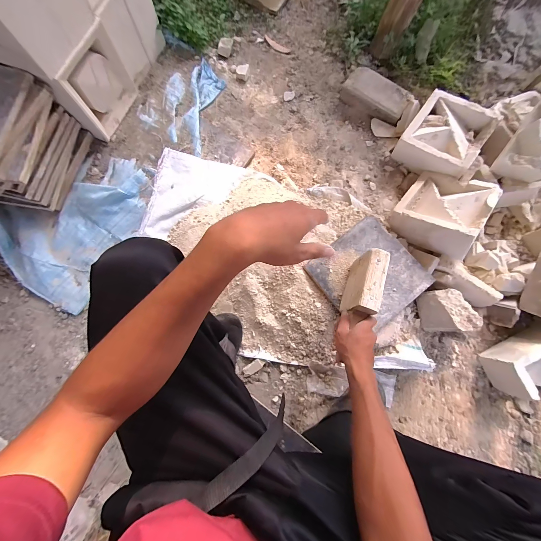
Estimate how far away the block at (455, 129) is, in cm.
74.0
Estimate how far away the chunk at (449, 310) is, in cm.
65.7
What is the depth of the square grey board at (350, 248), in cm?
64.7
